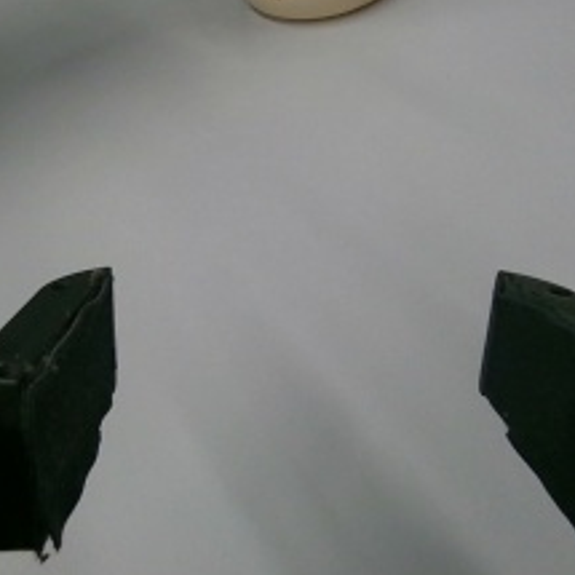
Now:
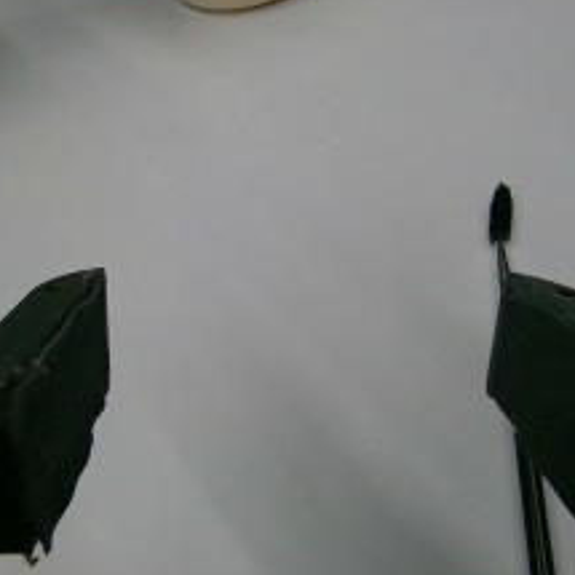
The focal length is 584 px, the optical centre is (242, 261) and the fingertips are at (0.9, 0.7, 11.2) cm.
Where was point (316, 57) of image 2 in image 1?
[396, 72]
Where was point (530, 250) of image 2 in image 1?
out of view
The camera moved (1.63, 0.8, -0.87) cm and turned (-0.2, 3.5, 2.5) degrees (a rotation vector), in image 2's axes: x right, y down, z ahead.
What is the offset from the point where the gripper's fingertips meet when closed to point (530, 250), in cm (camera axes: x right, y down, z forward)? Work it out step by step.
Same point in image 1: out of view, so can't triangulate
Depth: about 20.2 cm
Right of the camera = (x - centre x) * depth / focal length = (530 - 242) * 20.2 / 584 = 10.0 cm
Down from the camera = (y - centre y) * depth / focal length = (250 - 261) * 20.2 / 584 = -0.4 cm
Offset = (right, down, depth) - fingertips = (10.0, -0.4, 20.2) - (0.9, 0.7, 11.2) = (9.1, -1.1, 9.0) cm
Between the fingers? no
